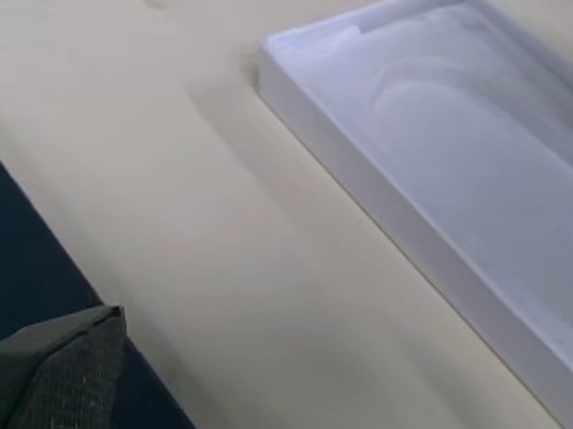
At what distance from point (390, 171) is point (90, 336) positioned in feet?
0.513

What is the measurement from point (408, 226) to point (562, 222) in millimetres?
54

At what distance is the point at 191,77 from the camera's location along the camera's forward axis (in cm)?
25.6

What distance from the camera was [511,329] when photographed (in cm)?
19.1

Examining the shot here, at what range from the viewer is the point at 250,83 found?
10.18 inches

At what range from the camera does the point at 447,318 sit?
20.4cm

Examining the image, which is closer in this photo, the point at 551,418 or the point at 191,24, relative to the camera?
the point at 551,418

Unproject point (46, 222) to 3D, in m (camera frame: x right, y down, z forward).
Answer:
(-0.063, 0.002, 0.190)

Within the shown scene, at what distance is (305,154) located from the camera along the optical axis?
0.240m

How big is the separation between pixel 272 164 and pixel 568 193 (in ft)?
0.321

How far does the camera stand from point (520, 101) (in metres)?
0.269

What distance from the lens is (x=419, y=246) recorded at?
212mm

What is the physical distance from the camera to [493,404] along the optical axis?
187 mm

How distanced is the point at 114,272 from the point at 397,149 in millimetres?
100

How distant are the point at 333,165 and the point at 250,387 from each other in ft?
0.273

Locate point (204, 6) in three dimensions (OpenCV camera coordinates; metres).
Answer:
(-0.031, -0.079, 0.282)

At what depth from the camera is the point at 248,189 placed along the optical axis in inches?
8.88

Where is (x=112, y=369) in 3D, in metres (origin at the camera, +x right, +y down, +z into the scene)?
(-0.023, 0.021, 0.096)

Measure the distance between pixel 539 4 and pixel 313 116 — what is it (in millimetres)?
140
